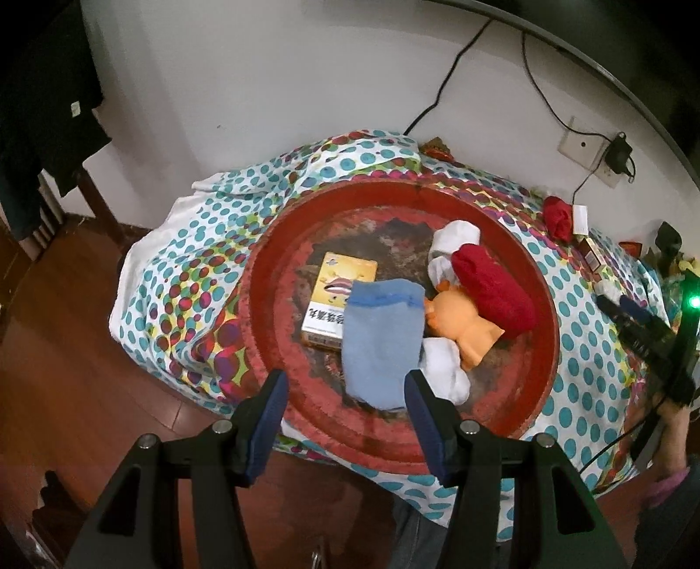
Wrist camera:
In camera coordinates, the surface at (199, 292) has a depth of 373 mm.
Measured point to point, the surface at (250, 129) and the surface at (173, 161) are 332 mm apart.
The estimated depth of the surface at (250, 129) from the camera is 501 mm.
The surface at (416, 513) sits 265 mm from the camera.
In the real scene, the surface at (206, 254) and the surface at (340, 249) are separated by 261 mm, point to point.
